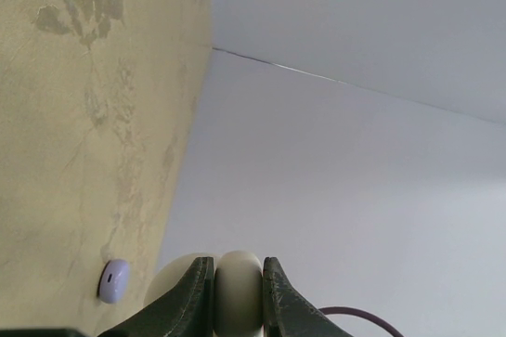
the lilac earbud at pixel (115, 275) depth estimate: 386 millimetres
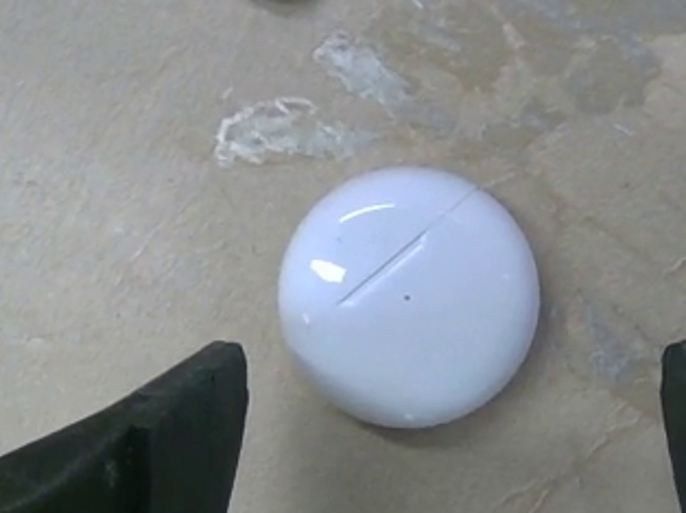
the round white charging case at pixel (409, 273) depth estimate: 159 millimetres
